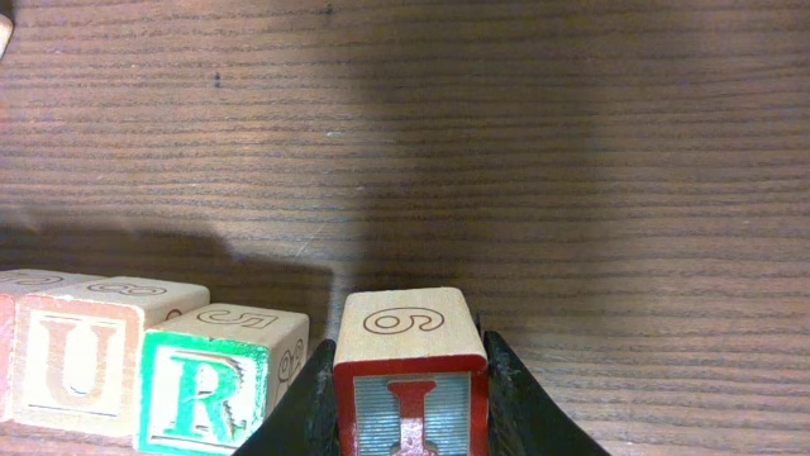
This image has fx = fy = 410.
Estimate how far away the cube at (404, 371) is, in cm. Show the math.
Actual size ≈ 2.9 cm
Endpoints: (334, 371), (486, 371)
Apparent size = 486 - 334 = 152 px
Distance = focal length * actual size / apparent size = 410 * 2.9 / 152 = 7.8 cm
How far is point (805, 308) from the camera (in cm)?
11.1
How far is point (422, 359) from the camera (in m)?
0.079
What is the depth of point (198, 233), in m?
0.122
